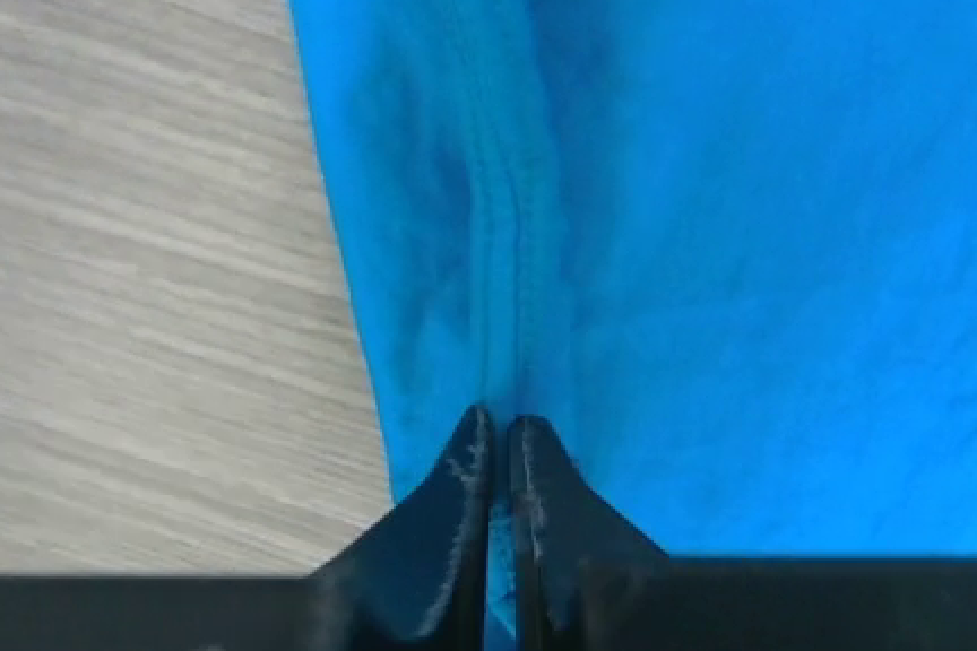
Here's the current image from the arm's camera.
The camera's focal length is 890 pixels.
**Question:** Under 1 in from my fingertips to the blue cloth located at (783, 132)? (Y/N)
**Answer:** N

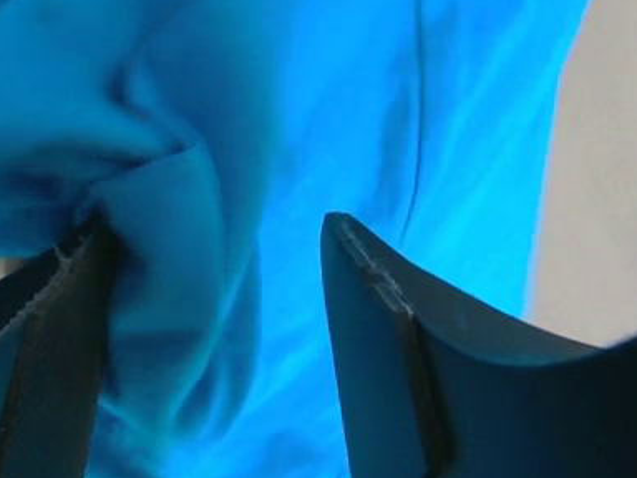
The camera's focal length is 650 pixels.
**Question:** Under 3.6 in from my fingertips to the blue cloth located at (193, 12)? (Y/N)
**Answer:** Y

